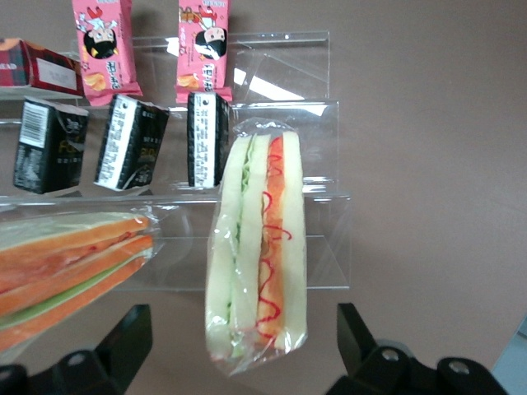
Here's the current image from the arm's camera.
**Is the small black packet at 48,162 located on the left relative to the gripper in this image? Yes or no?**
yes

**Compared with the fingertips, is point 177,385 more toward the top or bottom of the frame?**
bottom

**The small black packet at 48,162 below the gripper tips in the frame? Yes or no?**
no

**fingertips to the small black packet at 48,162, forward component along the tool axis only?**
10.9 centimetres

